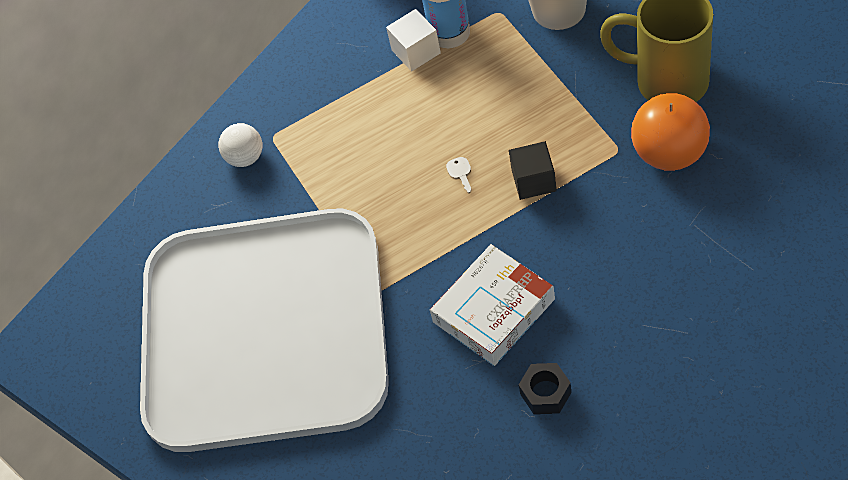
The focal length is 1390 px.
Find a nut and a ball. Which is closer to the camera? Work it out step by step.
Nut: pixel (539, 376), depth: about 119.9 cm
Ball: pixel (240, 145), depth: about 134.3 cm
Depths: 119.9 < 134.3
Closer: nut
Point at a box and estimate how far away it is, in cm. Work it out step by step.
Pixel: (492, 304)
Edge pixels: (459, 340), (525, 267)
Size in pixels = sqrt((525 - 459)^2 + (340 - 267)^2) = 98 px
Physical size: about 8.9 cm
Depth = focal length * physical size / size in pixels = 1390 * 8.9 / 98 = 126.2 cm
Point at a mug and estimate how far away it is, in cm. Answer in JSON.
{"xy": [665, 57], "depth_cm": 127.9}
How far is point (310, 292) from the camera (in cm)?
128.5
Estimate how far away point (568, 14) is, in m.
1.390
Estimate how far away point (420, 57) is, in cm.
140.2
